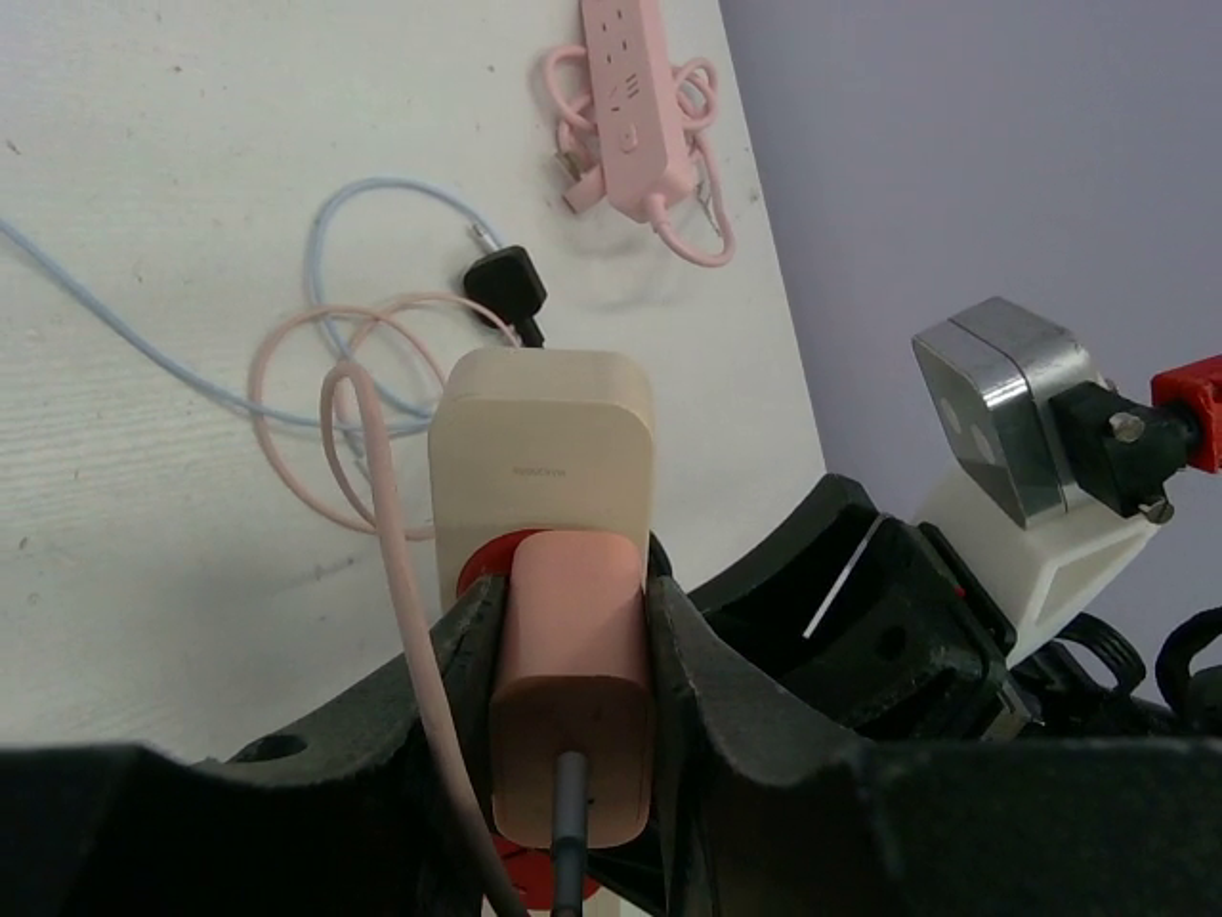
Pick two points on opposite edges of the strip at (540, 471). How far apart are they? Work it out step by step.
True size ≈ 4.4 cm
Edges: (430, 480), (654, 462)
Size in the image = √((654 − 430)² + (480 − 462)²) = 225 px
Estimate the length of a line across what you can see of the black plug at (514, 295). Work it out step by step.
True size ≈ 3.0 cm
Edges: (497, 316), (536, 271)
Size in the image = √((536 − 497)² + (316 − 271)²) = 60 px
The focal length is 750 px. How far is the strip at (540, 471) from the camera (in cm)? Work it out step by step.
Depth = focal length × true size ÷ size in the image = 750 × 4.4 ÷ 225 = 14.7 cm
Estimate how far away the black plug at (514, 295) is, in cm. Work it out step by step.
Depth = focal length × true size ÷ size in the image = 750 × 3.0 ÷ 60 = 37.5 cm
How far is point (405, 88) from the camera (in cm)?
37.9
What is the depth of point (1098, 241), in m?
0.54
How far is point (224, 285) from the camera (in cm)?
30.2
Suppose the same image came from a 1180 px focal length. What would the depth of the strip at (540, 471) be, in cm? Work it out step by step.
Depth = focal length × true size ÷ size in the image = 1180 × 4.4 ÷ 225 = 23.1 cm
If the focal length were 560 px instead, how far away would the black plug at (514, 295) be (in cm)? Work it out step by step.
Depth = focal length × true size ÷ size in the image = 560 × 3.0 ÷ 60 = 28.0 cm
